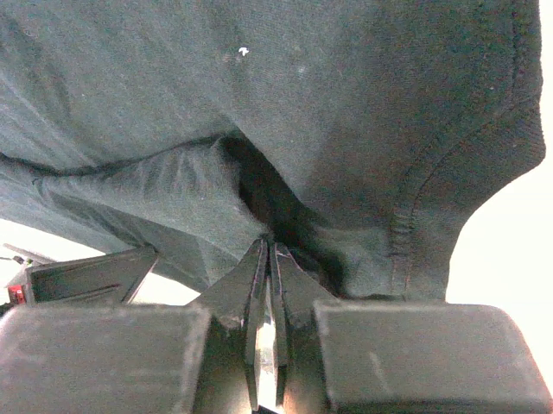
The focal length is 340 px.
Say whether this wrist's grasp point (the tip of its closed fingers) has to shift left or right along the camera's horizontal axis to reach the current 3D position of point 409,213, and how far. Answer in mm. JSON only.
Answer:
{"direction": "right", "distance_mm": 56}

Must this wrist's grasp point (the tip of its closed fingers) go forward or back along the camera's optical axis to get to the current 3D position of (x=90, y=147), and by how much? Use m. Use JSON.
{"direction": "forward", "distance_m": 0.056}

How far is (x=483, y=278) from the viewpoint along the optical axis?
0.497ft

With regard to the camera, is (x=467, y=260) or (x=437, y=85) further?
(x=467, y=260)

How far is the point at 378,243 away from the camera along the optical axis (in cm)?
14.7

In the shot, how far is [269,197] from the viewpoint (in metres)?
0.17

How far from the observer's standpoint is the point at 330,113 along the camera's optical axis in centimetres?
11.2

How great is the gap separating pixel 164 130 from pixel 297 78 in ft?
0.28

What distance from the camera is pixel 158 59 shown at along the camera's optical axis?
13.4 centimetres

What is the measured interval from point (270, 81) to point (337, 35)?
2.7 cm

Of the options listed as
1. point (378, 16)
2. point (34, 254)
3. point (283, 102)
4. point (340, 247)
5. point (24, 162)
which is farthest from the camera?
point (34, 254)

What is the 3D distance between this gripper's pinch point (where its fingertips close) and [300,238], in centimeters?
3.2

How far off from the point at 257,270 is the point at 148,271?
6.69 inches

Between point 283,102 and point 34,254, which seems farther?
point 34,254

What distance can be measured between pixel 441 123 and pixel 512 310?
11.2 centimetres

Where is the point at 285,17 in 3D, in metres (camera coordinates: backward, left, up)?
(-0.095, -0.003, 0.053)

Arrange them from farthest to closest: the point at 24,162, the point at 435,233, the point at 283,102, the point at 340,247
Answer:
the point at 24,162
the point at 340,247
the point at 435,233
the point at 283,102

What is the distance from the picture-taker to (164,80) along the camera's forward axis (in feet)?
0.47

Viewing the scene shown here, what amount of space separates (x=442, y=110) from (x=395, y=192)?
1.47 inches

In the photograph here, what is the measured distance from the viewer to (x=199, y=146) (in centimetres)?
16.3

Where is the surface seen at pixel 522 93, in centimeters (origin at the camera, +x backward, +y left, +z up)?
(-8.6, -6.3, 2.9)

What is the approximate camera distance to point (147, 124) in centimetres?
17.0

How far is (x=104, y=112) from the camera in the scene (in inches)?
6.90

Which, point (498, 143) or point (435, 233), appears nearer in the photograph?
point (498, 143)

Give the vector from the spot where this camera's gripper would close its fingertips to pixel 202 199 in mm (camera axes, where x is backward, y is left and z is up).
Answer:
(-12, 31, 22)

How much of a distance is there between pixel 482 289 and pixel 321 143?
0.11 m

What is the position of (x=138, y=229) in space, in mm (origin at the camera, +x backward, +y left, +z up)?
(-264, 106, -19)
